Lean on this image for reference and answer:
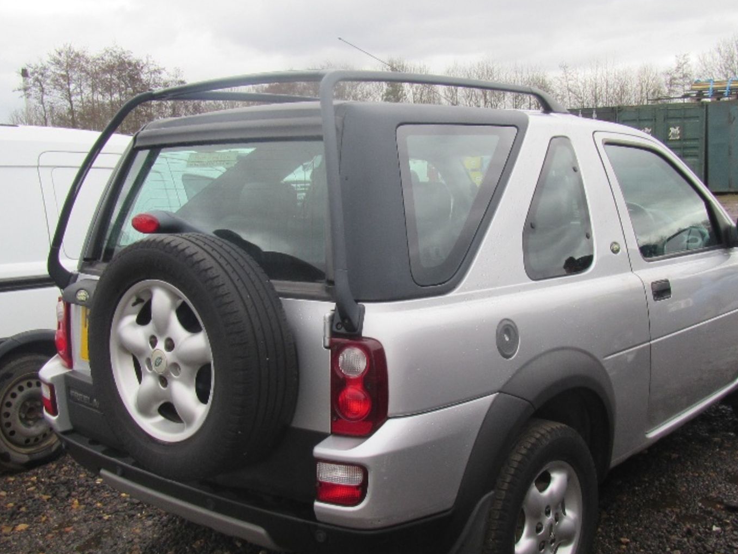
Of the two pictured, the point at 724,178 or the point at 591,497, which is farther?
the point at 724,178

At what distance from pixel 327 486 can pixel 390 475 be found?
19 cm

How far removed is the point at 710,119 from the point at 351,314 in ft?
75.3

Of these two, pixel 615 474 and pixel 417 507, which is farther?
pixel 615 474

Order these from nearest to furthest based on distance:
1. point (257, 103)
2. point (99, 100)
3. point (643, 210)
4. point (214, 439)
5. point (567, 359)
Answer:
point (214, 439)
point (567, 359)
point (643, 210)
point (257, 103)
point (99, 100)

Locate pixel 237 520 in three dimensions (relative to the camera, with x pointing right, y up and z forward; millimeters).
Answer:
(-396, -736, 2379)

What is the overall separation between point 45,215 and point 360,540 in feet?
10.3

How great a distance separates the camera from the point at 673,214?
12.2 feet

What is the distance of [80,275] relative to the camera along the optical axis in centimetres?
318

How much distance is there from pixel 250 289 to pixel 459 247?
69cm

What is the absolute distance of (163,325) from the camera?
2300mm

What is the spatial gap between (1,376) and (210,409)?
2582mm

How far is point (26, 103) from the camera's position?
22122 millimetres

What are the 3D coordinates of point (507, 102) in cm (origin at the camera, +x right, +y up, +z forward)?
(379, 478, 2168)

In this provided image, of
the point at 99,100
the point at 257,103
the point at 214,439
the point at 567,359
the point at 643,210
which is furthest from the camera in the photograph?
the point at 99,100

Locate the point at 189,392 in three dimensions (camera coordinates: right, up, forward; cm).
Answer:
(-52, -33, 228)

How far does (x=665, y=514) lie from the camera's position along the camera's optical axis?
3539 mm

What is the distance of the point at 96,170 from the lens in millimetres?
4981

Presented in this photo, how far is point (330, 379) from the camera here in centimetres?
221

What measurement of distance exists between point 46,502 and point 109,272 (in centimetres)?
212

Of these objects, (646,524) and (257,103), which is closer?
(646,524)

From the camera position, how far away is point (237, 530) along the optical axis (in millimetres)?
2384

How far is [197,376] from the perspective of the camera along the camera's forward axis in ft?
7.51
